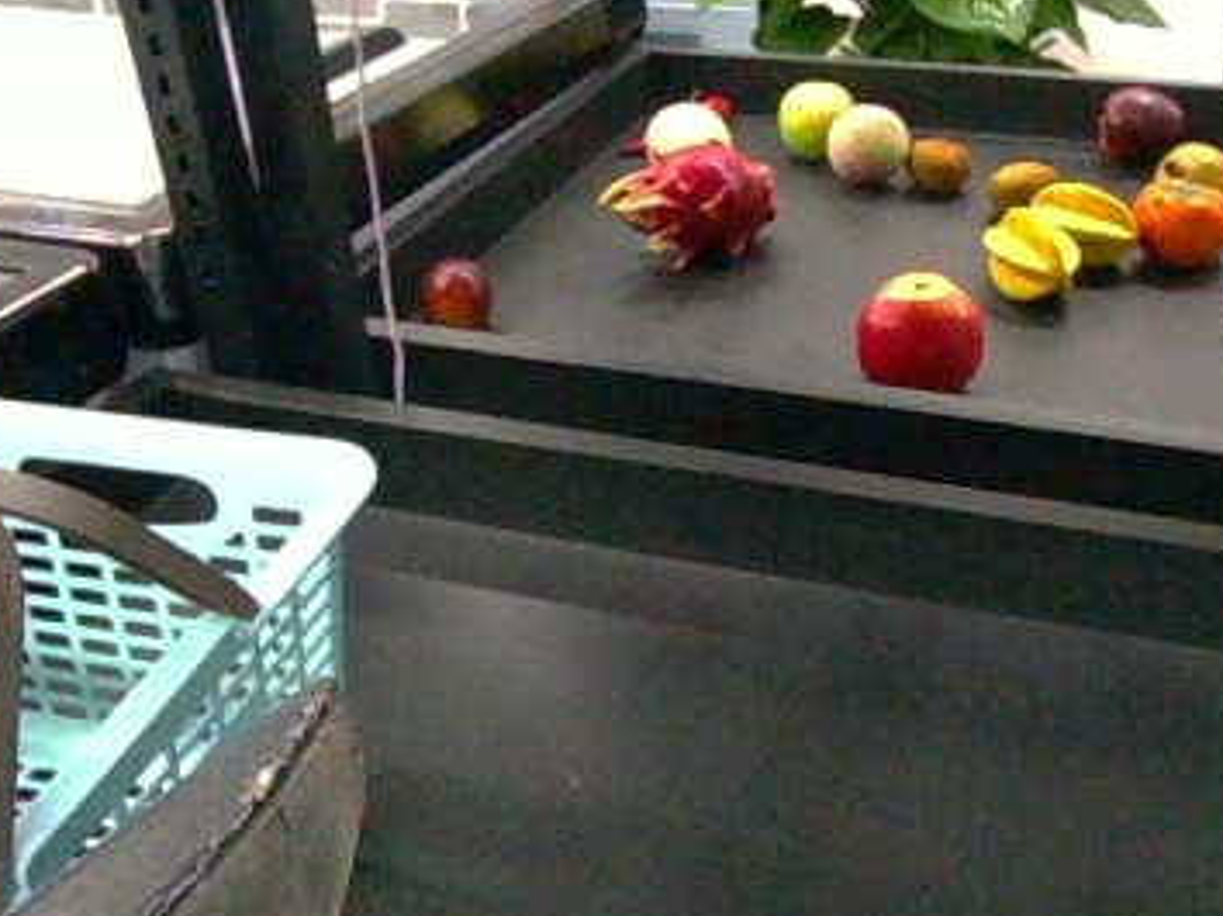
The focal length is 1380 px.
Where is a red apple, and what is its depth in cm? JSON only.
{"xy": [920, 333], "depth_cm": 99.0}
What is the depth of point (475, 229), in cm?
127.0
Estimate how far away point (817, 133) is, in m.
1.424
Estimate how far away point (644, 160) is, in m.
1.452
